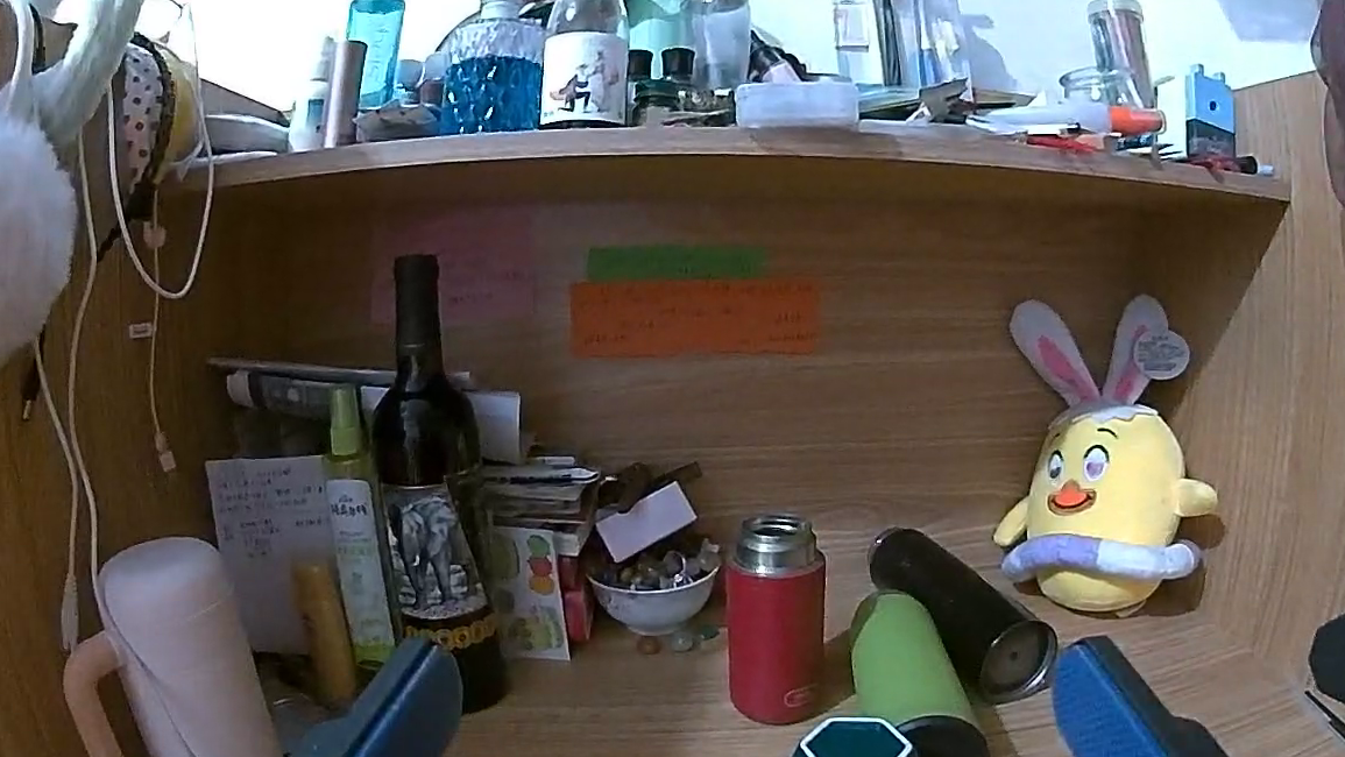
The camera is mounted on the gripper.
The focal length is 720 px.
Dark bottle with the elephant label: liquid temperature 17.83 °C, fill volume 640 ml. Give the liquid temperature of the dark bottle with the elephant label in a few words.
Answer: 17.83 °C
What's the camera's distance to the wine bottle at pixel 433,490 (centimeters)? Don't use digits.
Answer: Thirty-nine centimetres
The red flask at pixel 777,632 width (centimeters)? Don't use digits.
Answer: Six centimetres
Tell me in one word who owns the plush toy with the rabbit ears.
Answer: Unknown
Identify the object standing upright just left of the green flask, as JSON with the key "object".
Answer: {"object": "red flask"}
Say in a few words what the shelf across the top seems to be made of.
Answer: wood or wood-effect board
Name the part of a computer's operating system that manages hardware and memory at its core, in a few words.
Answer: the kernel
